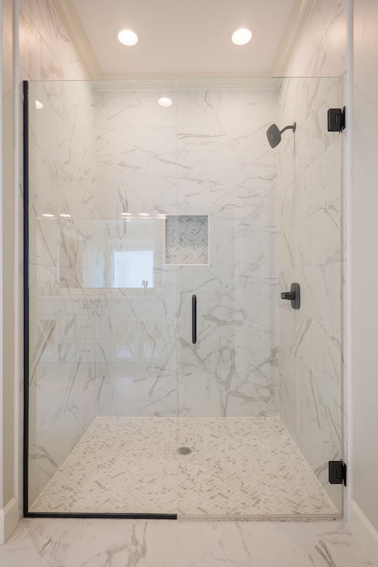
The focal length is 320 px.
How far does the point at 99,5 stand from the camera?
1842 mm

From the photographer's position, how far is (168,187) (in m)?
1.76

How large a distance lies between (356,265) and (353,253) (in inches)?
2.2

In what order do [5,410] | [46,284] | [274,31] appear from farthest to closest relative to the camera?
[274,31], [46,284], [5,410]

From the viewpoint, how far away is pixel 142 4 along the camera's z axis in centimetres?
183

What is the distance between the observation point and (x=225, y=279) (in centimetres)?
159

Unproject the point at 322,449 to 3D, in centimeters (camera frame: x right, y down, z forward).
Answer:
(63, 78, 151)

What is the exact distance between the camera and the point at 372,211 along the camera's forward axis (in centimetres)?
120

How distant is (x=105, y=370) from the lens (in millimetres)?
1842

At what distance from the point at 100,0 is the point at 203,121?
99cm

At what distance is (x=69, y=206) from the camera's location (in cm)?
174

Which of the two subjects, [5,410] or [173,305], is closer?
[5,410]

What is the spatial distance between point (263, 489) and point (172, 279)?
3.62 ft

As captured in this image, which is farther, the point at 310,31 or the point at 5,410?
the point at 310,31

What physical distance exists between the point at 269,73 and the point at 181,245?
5.51 ft

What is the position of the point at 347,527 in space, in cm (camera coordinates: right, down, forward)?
(67, 104, 136)

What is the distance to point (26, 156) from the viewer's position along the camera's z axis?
1470mm

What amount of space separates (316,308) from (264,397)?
531 millimetres

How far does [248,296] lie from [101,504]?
1.19m

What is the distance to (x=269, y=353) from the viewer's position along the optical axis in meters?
1.60

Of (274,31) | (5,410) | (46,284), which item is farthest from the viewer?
(274,31)

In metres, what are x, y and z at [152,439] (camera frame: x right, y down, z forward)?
(-0.21, 0.92, 1.87)

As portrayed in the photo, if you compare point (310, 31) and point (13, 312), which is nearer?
point (13, 312)
